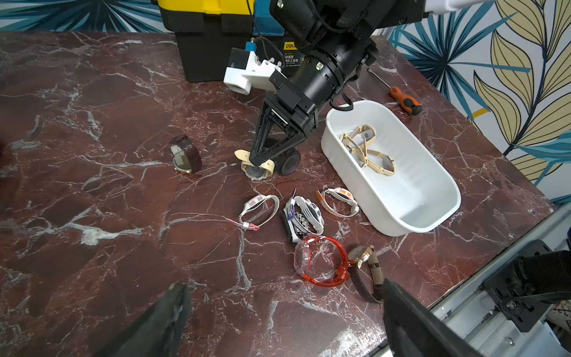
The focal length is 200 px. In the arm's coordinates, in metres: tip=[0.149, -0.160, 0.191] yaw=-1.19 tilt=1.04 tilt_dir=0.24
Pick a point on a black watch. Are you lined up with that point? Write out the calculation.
Black watch: pixel (288, 163)
Going straight down, the gripper lands at: (250, 303)
Offset right in the picture ≈ 0.046 m
Offset up in the picture ≈ 0.192 m
Picture right, in the arm's axes = (cos(yaw), sin(yaw)) = (cos(-1.19), sin(-1.19)) = (0.372, -0.928)
Picture up, in the arm's axes = (-sin(yaw), cos(yaw)) = (0.928, 0.372)
Move = offset right · picture right + offset up · picture up = 0.046 · (0.372, -0.928) + 0.192 · (0.928, 0.372) = (0.195, 0.029) m
New position = tip + move = (0.149, -0.160) + (0.195, 0.029) = (0.344, -0.131) m
Distance to move = √(0.195² + 0.029²) = 0.197 m
Lined up (within 0.02 m)? 0.197 ≥ 0.02, so no
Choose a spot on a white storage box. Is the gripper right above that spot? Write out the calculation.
White storage box: pixel (371, 201)
Going straight down, the gripper lands at: (250, 303)
Offset right in the picture ≈ 0.174 m
Offset up in the picture ≈ 0.128 m
Picture right, in the arm's axes = (cos(yaw), sin(yaw)) = (cos(-1.19), sin(-1.19)) = (0.372, -0.928)
Picture up, in the arm's axes = (-sin(yaw), cos(yaw)) = (0.928, 0.372)
Move = offset right · picture right + offset up · picture up = 0.174 · (0.372, -0.928) + 0.128 · (0.928, 0.372) = (0.184, -0.114) m
New position = tip + move = (0.149, -0.160) + (0.184, -0.114) = (0.333, -0.274) m
Distance to move = √(0.184² + (-0.114)²) = 0.216 m
Lined up (within 0.02 m)? 0.216 ≥ 0.02, so no
